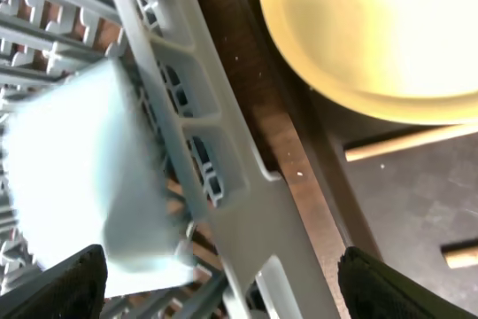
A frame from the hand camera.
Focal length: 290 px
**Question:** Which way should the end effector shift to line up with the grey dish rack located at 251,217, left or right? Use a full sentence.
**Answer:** To line up with the grey dish rack located at 251,217, the gripper must shift right.

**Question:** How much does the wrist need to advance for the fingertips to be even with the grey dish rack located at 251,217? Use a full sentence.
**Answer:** The grey dish rack located at 251,217 lies ahead of the gripper tips, along the gripper axis, by 3.7 centimetres.

